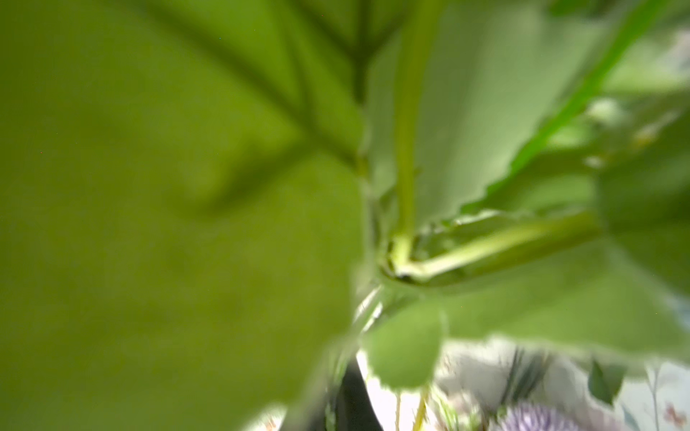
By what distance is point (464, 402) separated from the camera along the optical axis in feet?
0.681

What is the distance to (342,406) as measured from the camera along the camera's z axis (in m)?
0.065

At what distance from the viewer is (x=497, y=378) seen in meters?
0.245

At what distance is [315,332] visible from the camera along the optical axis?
7.6 cm

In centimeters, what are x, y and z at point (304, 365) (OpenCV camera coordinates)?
(-0.8, 4.3, 7.1)

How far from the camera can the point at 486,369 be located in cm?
25.0

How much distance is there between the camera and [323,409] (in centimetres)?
6.4

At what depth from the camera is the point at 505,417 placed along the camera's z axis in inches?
7.32

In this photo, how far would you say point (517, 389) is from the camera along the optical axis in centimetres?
22.8

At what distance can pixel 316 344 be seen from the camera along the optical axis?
75 millimetres
